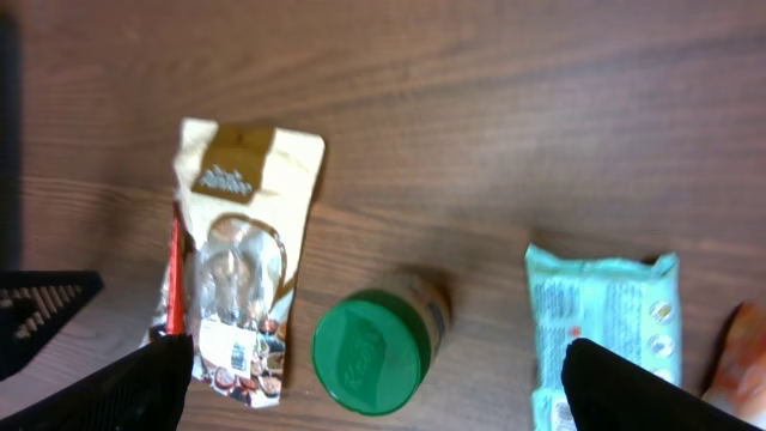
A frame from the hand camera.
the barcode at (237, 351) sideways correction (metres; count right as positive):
-0.117
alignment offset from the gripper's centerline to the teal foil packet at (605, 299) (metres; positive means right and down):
[0.127, 0.064]
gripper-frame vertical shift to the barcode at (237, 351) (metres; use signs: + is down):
0.161
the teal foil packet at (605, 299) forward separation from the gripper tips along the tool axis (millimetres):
108
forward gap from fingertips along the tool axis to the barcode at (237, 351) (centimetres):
16.7
